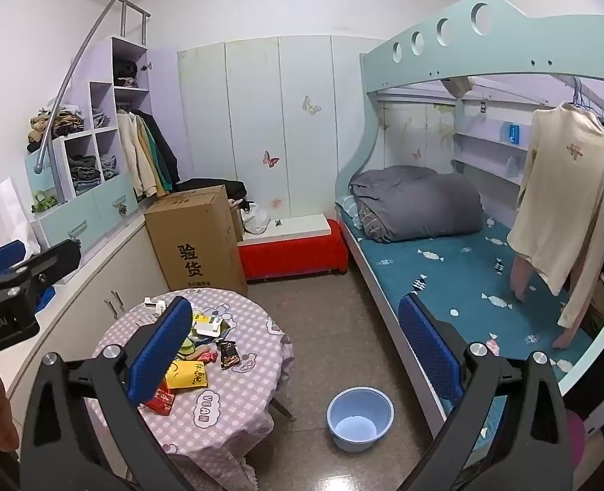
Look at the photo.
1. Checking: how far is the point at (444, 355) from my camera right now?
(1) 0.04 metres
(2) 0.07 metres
(2) 0.07 metres
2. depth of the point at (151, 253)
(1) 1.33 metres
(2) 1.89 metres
(1) 1.33 metres
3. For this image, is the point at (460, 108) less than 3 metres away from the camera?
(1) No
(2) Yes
(2) Yes
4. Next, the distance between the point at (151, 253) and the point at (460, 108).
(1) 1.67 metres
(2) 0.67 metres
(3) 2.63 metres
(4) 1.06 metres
(3) 2.63 metres
